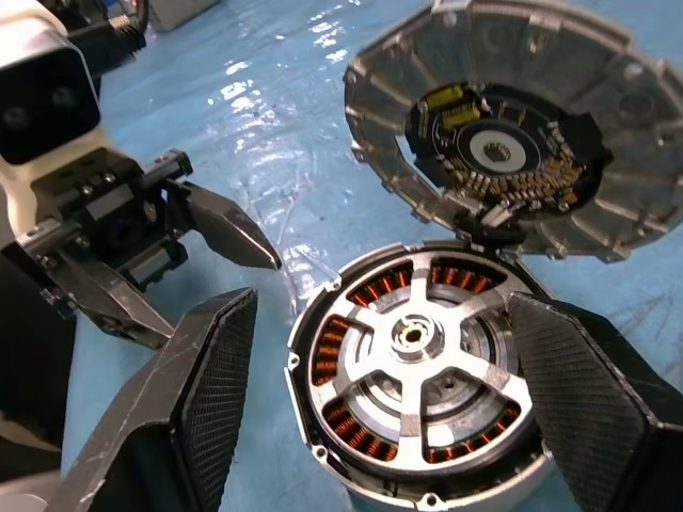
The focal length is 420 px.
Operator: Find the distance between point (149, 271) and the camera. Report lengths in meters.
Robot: 0.20 meters
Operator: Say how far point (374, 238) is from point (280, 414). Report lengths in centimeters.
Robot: 10 centimeters
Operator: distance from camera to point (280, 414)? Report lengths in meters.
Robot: 0.18 meters
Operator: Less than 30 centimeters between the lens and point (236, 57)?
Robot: no
